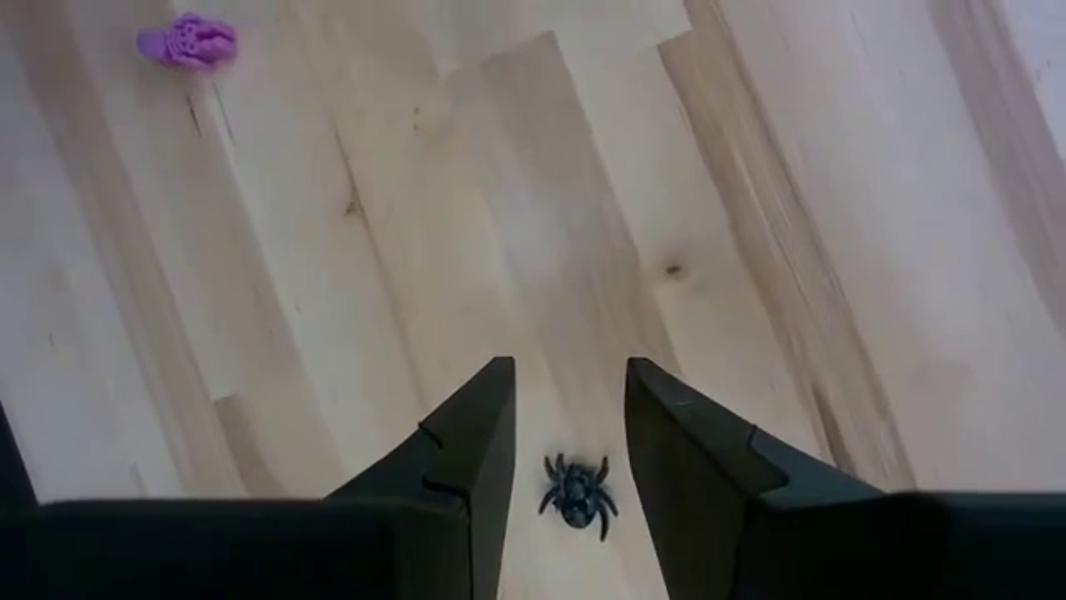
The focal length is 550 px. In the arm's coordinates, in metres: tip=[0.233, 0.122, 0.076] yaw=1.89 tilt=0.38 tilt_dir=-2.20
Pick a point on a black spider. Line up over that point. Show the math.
Black spider: at (577, 492)
Spot straight below the gripper: (615, 339)
Error right in the image ≈ -0.013 m
Error up in the image ≈ -0.054 m
Image right, in the arm's axes = (cos(yaw), sin(yaw)) = (cos(1.89), sin(1.89)) = (-0.314, 0.949)
Image up, in the arm's axes = (-sin(yaw), cos(yaw)) = (-0.949, -0.314)
Move = error right * image right + error up * image up = -0.013 * (-0.314, 0.949) + (-0.054) * (-0.949, -0.314) = (0.055, 0.005) m
Target = tip + move = (0.233, 0.122) + (0.055, 0.005) = (0.288, 0.127) m
Distance to move = sqrt(0.055^2 + 0.005^2) = 0.055 m
Lined up already (within 0.02 m)? 0.055 >= 0.02, so no
